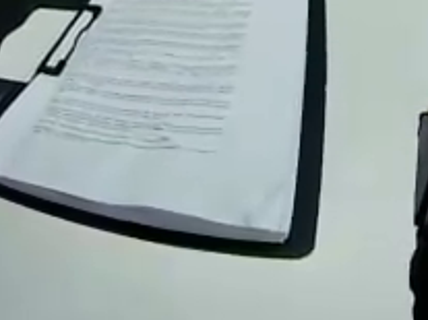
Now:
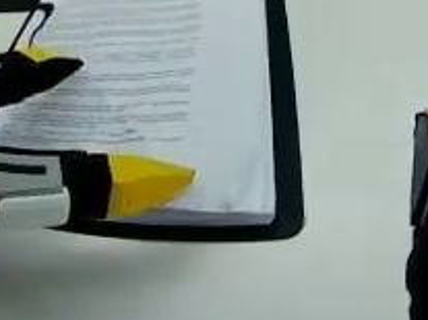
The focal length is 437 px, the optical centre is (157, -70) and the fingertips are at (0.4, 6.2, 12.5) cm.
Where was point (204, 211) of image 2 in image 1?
[223, 223]
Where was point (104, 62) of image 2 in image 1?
[146, 70]
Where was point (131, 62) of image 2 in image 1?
[172, 73]
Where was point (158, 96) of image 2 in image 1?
[194, 108]
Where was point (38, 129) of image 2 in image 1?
[74, 127]
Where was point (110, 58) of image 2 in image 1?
[152, 67]
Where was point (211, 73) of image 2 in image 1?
[249, 92]
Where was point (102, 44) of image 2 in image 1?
[146, 52]
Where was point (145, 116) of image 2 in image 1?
[180, 126]
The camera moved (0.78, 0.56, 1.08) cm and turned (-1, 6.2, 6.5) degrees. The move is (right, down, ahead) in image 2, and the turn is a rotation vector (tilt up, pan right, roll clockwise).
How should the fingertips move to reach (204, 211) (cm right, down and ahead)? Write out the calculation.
Match in image 1: (223, 223)
Lens distortion: too large to triangulate
Depth ≈ 19.2 cm
Right of the camera ≈ 2.4 cm
Down from the camera ≈ 14.7 cm
Offset = (right, down, depth) - fingertips = (2.4, 14.7, 19.2) - (0.4, 6.2, 12.5) = (2.0, 8.5, 6.7) cm
Is that point where the fingertips would close? no
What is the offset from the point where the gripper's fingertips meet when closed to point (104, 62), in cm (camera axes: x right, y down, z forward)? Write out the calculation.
Match in image 1: (146, 70)
Lens distortion: too large to triangulate
Depth ≈ 31.3 cm
Right of the camera ≈ -4.0 cm
Down from the camera ≈ 9.9 cm
Offset = (right, down, depth) - fingertips = (-4.0, 9.9, 31.3) - (0.4, 6.2, 12.5) = (-4.4, 3.7, 18.8) cm
Is that point where the fingertips would close? no
